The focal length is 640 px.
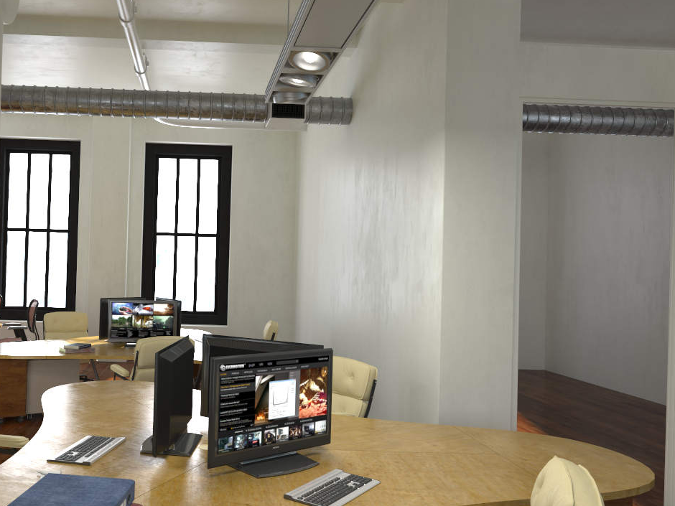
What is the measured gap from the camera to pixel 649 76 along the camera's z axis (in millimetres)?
5268

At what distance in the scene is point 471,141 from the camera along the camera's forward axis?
4960mm

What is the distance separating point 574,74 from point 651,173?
5.67 meters

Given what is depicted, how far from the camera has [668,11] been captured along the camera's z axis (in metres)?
7.26

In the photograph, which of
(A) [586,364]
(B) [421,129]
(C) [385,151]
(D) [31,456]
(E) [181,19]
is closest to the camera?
(D) [31,456]

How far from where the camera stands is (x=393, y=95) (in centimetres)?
616

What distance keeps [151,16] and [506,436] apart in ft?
18.0

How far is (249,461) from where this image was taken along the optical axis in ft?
9.98

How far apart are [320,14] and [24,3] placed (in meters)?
4.81

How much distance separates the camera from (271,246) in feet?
37.9

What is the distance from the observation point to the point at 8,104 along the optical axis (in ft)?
22.3

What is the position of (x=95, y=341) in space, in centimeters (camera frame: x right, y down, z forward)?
(-299, 110, 752)

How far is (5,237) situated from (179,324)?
213 inches

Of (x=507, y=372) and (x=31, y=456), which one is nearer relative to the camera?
(x=31, y=456)

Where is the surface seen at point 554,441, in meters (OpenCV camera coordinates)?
(1.25, 1.11, 4.05)

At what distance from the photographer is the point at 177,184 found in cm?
1149

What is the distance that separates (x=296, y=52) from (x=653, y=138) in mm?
8048

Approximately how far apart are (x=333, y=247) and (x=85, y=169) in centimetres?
523

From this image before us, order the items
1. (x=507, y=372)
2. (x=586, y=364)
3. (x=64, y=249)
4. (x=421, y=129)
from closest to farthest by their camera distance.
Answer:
(x=507, y=372)
(x=421, y=129)
(x=586, y=364)
(x=64, y=249)

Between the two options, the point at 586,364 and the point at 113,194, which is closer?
the point at 113,194

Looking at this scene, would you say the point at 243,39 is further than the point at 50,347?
Yes

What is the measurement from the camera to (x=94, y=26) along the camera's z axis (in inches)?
271

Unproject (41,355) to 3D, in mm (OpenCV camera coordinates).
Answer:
(-3025, 1061, 6126)
